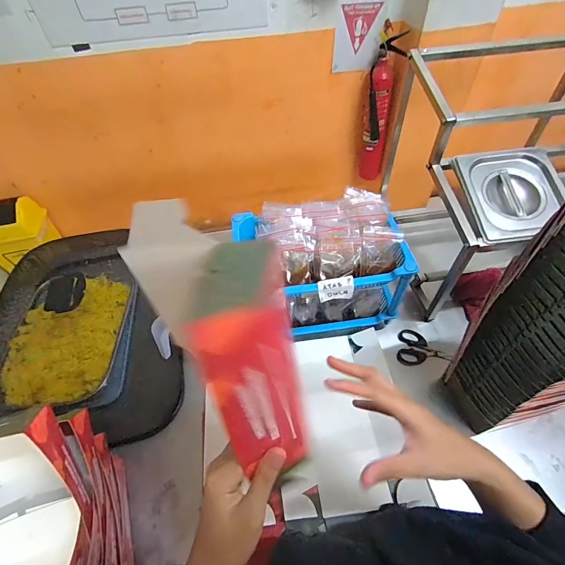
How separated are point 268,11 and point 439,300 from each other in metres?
1.246

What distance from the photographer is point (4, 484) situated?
387mm

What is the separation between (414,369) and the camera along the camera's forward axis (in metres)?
0.633

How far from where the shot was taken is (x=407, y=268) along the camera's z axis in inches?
21.15

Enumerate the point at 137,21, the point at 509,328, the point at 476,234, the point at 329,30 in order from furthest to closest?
the point at 329,30 → the point at 137,21 → the point at 476,234 → the point at 509,328

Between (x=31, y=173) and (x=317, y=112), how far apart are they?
1367 mm

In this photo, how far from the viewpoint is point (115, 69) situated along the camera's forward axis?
1.322m

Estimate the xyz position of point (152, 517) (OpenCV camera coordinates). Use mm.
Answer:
(-216, 390, 541)

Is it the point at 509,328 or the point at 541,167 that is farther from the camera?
the point at 541,167

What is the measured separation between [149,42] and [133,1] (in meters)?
0.128

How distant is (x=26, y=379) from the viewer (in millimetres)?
578

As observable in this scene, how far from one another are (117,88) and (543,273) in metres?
1.643

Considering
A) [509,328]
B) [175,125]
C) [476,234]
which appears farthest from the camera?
[175,125]

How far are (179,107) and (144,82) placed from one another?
0.539 ft

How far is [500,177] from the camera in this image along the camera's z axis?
22.21 inches

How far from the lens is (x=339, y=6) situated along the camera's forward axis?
3.998 ft

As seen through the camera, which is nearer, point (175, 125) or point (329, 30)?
point (329, 30)

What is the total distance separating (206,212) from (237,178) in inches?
10.76

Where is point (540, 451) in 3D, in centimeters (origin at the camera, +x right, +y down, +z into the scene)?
(41.3, 27.0, 52.2)

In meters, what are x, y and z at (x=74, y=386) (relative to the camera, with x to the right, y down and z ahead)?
(-0.365, 0.183, 0.572)

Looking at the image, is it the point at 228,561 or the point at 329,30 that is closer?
the point at 228,561

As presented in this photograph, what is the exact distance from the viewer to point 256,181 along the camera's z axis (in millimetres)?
1836

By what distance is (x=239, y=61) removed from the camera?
1394 millimetres
